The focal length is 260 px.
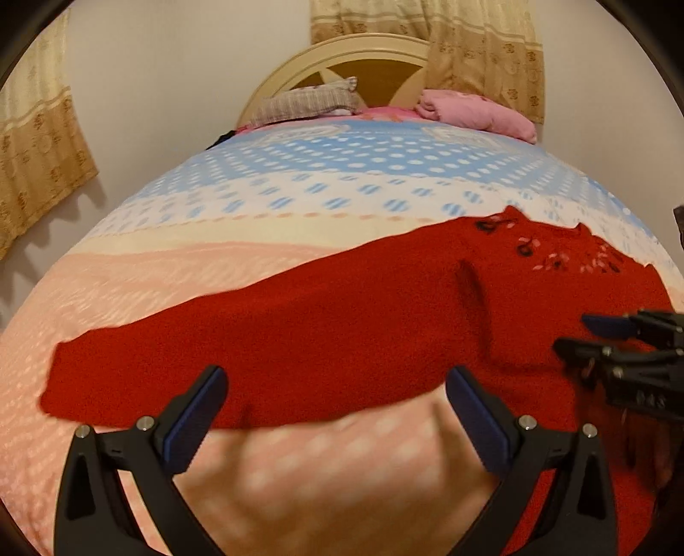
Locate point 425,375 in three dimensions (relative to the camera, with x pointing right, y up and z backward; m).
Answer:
(0.053, -0.048, -0.141)

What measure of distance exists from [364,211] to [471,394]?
255 millimetres

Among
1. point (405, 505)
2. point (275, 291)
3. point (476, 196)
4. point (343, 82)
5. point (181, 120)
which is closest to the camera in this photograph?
point (405, 505)

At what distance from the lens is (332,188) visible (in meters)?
0.35

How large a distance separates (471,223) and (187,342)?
11.96 inches

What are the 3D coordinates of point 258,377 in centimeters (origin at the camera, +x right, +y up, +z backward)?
(-4.7, -5.3, -15.2)

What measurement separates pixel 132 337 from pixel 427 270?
0.859ft

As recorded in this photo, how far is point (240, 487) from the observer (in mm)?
103

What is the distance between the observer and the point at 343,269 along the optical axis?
21.8 cm

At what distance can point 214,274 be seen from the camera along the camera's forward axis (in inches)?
9.41

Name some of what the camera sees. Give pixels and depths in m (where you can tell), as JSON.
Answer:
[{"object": "headboard", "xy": [364, 56]}, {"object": "striped pillow", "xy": [308, 103], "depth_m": 1.134}]

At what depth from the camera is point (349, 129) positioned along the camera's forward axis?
0.77 meters

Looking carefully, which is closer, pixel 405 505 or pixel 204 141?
pixel 405 505

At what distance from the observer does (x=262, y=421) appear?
0.13 m

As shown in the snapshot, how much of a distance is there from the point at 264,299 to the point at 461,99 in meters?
1.40

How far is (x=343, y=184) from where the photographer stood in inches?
14.08

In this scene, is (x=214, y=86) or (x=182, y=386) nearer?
(x=182, y=386)

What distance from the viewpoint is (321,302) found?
0.19 metres
